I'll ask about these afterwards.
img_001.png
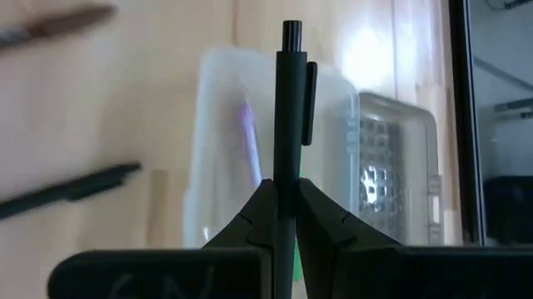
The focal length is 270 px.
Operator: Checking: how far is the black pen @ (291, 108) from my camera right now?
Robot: 0.088 metres
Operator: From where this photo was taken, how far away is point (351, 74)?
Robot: 0.286 metres
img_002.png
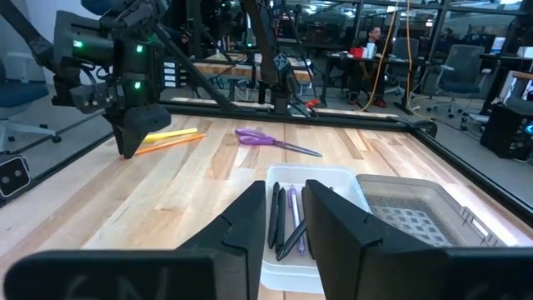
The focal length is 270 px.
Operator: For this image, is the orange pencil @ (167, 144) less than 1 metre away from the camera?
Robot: Yes
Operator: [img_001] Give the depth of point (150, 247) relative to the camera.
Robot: 0.177 metres
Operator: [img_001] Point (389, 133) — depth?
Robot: 0.306 metres
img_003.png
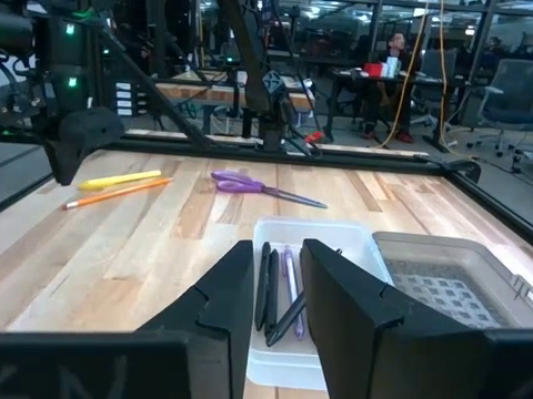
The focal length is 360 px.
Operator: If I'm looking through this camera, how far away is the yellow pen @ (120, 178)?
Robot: 0.566 metres
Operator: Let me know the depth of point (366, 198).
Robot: 0.598 metres
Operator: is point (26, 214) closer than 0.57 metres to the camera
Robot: Yes
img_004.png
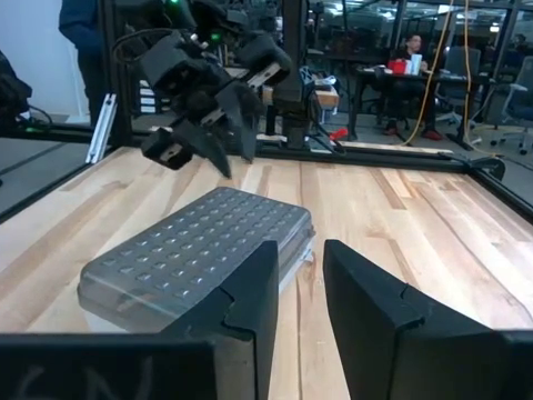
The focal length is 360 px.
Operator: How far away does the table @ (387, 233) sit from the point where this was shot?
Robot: 0.484 metres
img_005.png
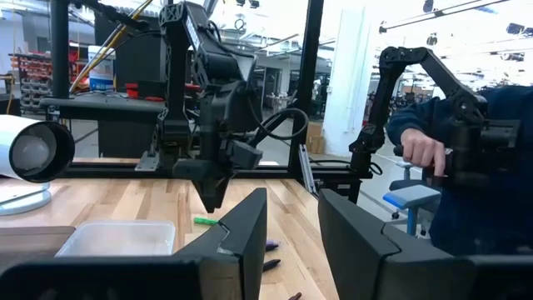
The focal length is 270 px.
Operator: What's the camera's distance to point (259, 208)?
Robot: 0.085 metres
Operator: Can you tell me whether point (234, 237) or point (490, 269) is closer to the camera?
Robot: Point (490, 269)
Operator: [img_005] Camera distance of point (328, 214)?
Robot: 0.091 metres
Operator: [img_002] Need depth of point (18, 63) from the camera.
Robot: 2.774 metres
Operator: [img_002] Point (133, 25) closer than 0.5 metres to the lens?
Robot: Yes
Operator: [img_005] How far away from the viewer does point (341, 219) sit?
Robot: 0.080 metres
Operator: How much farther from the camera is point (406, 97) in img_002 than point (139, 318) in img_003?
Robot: 3.264 metres
